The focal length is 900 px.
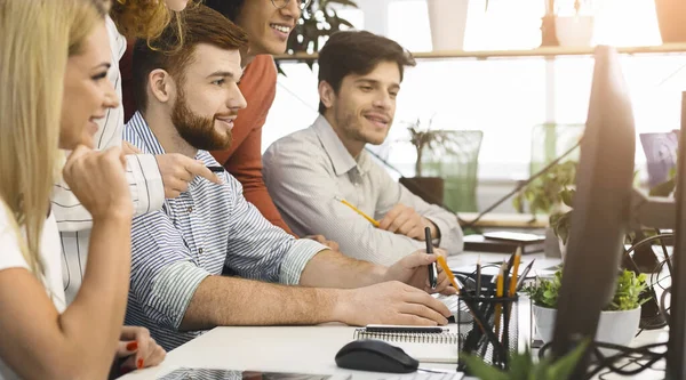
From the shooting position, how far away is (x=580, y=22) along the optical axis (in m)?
2.77

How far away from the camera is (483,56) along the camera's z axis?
9.64 feet

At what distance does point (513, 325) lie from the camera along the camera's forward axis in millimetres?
1269

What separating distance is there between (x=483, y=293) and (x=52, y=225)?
62 cm

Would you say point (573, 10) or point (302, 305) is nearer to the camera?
point (302, 305)

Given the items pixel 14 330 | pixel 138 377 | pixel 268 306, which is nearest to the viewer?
pixel 14 330

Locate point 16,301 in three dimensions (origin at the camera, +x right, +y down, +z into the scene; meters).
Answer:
(-0.37, 0.13, 1.03)

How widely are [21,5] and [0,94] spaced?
12cm

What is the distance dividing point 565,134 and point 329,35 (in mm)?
1000

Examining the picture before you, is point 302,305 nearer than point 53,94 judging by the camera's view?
No

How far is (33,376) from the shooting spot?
1070mm

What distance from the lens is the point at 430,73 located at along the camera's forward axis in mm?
3346

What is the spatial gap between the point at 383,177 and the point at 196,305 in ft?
4.83

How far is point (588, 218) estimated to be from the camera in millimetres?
816

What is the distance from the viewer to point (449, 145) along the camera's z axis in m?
3.40

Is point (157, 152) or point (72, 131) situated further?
point (157, 152)

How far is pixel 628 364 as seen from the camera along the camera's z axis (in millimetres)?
1192

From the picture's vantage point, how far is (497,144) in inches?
140

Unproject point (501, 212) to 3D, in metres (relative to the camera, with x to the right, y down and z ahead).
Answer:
(0.57, 0.08, 3.22)

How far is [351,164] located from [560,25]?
777 mm

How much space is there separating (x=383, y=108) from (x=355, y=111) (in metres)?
0.10

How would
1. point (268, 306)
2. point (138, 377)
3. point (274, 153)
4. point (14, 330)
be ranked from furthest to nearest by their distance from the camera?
1. point (274, 153)
2. point (268, 306)
3. point (138, 377)
4. point (14, 330)

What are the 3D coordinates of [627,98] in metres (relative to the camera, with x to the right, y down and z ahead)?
(0.28, -0.09, 0.88)
